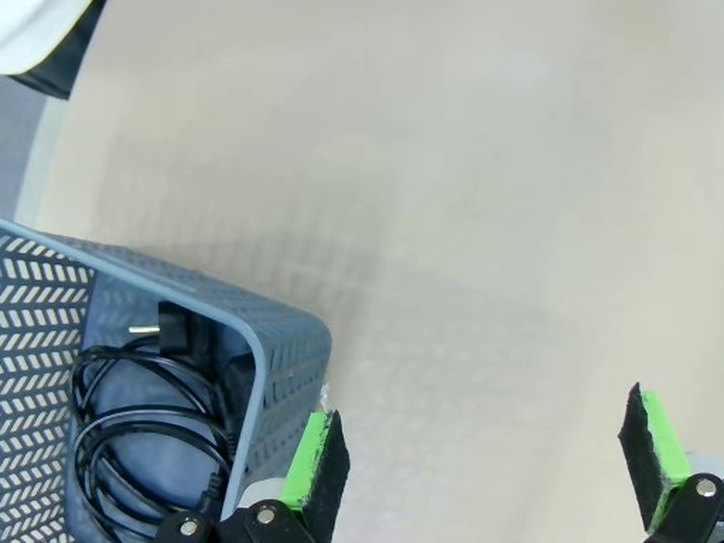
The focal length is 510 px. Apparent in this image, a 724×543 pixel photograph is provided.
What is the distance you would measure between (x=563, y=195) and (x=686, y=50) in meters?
0.145

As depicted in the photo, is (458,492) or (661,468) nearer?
(661,468)

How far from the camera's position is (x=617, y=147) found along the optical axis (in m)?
0.291

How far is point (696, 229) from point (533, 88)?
0.140 metres

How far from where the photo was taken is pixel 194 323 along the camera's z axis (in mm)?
322

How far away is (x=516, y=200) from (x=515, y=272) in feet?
0.146

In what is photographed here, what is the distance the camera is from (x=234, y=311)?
22.3cm

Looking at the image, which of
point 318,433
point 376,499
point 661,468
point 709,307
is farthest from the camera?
point 376,499

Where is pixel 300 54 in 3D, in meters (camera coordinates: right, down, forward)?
(-0.043, -0.154, 0.339)

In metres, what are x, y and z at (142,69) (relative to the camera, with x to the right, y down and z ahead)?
(-0.180, -0.165, 0.370)

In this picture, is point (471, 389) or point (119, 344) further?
point (119, 344)

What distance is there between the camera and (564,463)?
29.5 centimetres

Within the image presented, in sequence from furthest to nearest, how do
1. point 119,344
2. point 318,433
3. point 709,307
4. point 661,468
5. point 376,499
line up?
1. point 119,344
2. point 376,499
3. point 709,307
4. point 318,433
5. point 661,468

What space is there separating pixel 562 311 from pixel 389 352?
11.1cm

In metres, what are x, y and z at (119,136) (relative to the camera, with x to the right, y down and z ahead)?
(-0.196, -0.109, 0.373)

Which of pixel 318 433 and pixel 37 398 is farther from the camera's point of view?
pixel 37 398

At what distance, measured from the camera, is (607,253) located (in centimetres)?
29.2

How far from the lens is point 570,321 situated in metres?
0.297

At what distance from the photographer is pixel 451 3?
315 millimetres

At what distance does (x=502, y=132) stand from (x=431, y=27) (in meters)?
0.088

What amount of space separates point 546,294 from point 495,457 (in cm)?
10.8

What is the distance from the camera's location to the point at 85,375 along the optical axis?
36.5cm

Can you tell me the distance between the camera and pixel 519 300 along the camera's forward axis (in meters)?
0.305
